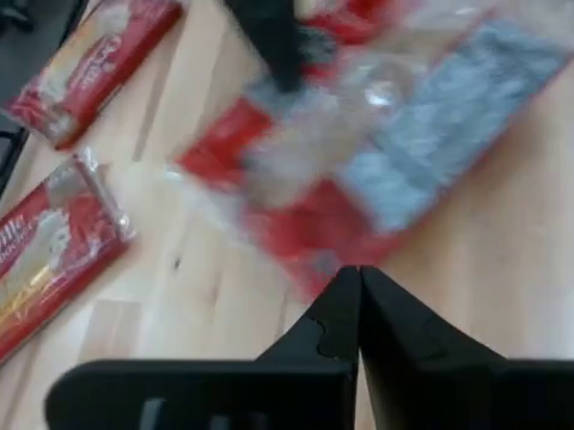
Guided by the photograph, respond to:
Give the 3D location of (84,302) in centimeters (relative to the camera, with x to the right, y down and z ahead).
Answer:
(-12.8, 5.6, 25.4)

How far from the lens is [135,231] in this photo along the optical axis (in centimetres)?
25.9

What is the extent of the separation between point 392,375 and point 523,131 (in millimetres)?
165

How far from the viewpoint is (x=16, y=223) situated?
28.6cm

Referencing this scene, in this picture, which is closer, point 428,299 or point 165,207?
point 428,299

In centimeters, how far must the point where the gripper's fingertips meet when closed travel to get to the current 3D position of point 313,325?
4.1

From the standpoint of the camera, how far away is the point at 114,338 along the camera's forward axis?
0.767ft

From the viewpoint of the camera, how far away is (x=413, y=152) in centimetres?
14.3

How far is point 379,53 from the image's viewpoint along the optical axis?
0.16 meters

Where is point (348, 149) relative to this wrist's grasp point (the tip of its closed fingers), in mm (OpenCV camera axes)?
(5, -45, 43)

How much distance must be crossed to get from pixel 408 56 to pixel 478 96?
33 millimetres

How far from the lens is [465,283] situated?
0.17 metres

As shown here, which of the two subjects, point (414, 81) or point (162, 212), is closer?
point (414, 81)

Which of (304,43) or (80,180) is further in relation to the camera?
(80,180)

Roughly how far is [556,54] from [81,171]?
0.29 m

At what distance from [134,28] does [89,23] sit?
0.196ft

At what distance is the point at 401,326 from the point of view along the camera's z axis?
68mm

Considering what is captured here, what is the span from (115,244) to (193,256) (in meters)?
0.05

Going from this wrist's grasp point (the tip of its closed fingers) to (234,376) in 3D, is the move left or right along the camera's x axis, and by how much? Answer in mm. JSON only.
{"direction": "left", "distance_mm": 24}

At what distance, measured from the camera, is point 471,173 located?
0.18m

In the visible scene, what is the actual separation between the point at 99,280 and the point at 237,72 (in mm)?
169

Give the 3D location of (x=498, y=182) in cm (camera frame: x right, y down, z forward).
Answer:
(10.2, -1.6, 17.8)

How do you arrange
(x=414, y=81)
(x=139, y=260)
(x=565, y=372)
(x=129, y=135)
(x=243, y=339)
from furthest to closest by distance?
1. (x=129, y=135)
2. (x=139, y=260)
3. (x=243, y=339)
4. (x=414, y=81)
5. (x=565, y=372)

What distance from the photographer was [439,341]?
6.2cm

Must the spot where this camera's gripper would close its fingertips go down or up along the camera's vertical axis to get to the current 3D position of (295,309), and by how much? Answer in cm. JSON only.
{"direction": "down", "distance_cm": 2.9}

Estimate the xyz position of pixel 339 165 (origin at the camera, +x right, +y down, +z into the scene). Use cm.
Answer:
(2.1, -1.9, 15.0)

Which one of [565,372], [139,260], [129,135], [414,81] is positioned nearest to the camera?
[565,372]
